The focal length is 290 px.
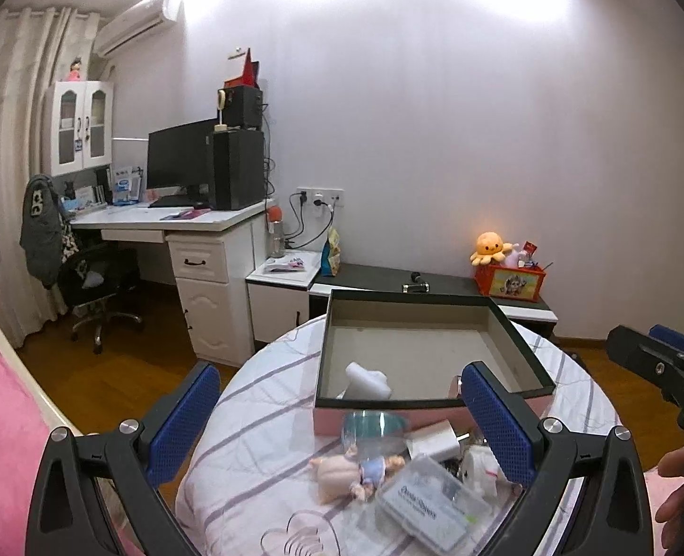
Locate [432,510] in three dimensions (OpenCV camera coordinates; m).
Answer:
(0.071, 0.181, 0.164)

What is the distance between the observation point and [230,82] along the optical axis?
1045mm

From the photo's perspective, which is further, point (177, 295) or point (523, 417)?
point (177, 295)

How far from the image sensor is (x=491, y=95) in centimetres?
108.1

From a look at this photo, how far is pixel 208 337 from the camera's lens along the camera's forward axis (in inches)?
50.13

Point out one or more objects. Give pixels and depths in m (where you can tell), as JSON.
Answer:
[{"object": "white desk", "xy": [194, 224], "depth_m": 1.035}, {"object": "clear heart", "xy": [305, 543]}, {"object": "white charger", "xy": [432, 444], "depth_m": 0.241}, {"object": "clear plastic case", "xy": [432, 508]}, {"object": "round striped table", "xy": [260, 423], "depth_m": 0.281}, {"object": "office chair", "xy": [95, 281], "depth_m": 1.184}]

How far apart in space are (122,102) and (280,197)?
5.173 ft

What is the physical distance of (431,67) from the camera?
108.7 cm

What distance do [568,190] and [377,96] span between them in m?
1.123

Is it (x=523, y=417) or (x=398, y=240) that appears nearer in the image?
(x=523, y=417)

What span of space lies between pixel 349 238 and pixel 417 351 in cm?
114.5

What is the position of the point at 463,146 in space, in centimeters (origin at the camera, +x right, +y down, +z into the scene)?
(58.9, -63.6, 121.6)

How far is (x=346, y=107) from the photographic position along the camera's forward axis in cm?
124.9

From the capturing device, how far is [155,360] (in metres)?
1.271

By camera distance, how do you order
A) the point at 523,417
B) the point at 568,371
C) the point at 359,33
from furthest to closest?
the point at 359,33
the point at 568,371
the point at 523,417

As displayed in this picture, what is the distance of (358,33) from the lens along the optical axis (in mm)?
1073

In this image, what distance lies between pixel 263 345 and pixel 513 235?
4.666 ft

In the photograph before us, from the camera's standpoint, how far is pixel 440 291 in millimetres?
1288
